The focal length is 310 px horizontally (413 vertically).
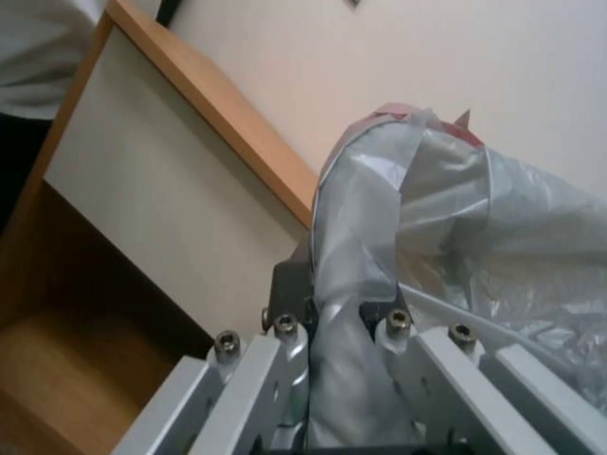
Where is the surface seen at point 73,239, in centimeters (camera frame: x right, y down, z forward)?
(-33.0, 0.9, 44.0)

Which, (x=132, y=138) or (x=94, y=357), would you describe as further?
(x=94, y=357)

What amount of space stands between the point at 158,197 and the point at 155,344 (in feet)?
1.194

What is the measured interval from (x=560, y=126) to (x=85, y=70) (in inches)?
29.60

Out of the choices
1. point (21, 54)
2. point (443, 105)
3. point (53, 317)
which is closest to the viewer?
point (21, 54)

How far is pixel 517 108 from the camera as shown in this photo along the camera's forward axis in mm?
576

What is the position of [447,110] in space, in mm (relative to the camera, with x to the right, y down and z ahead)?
(275, -173, 586)

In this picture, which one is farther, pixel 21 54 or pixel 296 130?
pixel 296 130

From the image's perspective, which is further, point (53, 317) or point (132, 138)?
point (53, 317)

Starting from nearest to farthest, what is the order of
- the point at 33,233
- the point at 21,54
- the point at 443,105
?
the point at 21,54, the point at 33,233, the point at 443,105

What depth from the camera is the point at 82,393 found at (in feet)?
1.494

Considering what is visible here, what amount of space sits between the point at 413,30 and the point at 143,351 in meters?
0.672

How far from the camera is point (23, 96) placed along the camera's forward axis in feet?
1.072

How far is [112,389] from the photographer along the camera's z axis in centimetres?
49.0

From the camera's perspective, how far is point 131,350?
559 mm

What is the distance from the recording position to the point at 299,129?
61.1cm

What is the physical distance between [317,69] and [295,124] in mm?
87

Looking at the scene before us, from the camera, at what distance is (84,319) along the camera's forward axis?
1.729ft

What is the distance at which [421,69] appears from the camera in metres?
0.577

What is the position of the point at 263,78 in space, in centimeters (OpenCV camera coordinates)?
(-7.5, -22.2, 59.7)

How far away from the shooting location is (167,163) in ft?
1.054

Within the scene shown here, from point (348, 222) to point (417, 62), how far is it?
21.45 inches

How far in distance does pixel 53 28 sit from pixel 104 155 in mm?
114
